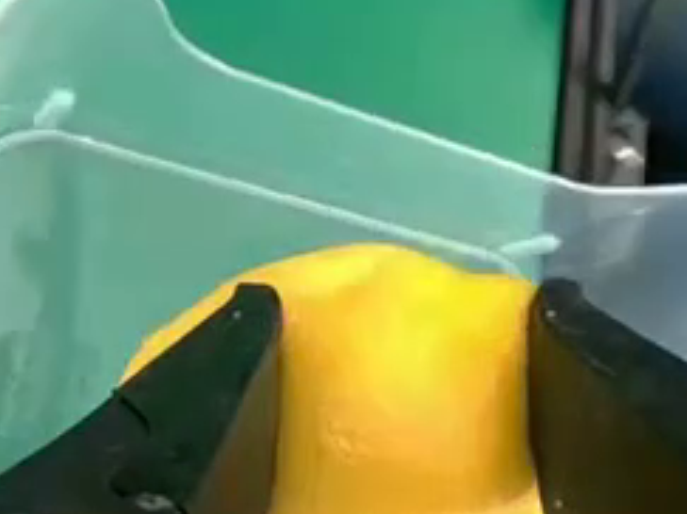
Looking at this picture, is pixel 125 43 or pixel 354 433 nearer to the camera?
pixel 354 433

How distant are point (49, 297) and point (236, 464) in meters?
0.162

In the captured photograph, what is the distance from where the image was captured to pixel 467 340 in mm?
99

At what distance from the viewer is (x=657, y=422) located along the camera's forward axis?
0.075 m

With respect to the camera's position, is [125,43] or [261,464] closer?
[261,464]

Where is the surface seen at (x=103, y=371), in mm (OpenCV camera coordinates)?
(-61, 29, 231)

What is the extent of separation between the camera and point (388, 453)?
9.4 centimetres

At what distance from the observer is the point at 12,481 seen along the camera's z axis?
63 mm

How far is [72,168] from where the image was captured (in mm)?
232

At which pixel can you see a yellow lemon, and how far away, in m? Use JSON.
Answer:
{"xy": [351, 416], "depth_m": 0.094}

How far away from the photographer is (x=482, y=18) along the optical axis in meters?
0.311

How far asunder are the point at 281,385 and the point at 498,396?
0.077ft

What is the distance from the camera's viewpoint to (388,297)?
3.97 inches

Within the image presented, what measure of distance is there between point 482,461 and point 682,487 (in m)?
0.029

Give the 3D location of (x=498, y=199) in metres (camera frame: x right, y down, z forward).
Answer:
(0.051, -0.020, 0.308)

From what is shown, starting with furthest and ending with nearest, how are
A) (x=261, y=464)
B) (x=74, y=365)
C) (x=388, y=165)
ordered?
(x=388, y=165)
(x=74, y=365)
(x=261, y=464)

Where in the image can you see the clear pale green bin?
(57,264)

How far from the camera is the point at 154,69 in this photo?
0.808ft

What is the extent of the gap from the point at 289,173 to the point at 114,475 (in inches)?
8.15
